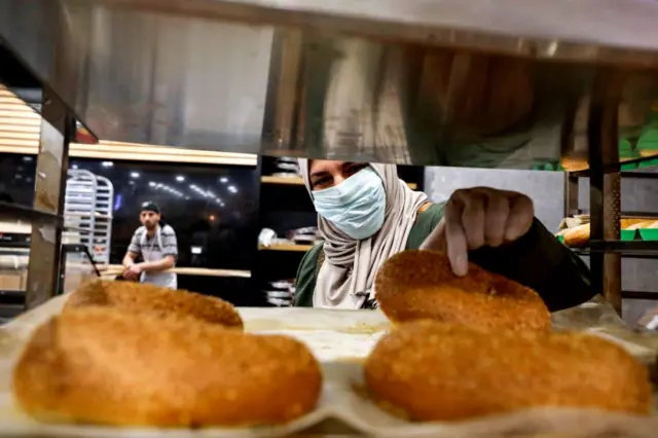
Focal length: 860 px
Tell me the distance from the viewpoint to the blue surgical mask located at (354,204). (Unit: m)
1.54 m

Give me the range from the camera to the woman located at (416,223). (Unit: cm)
160 cm

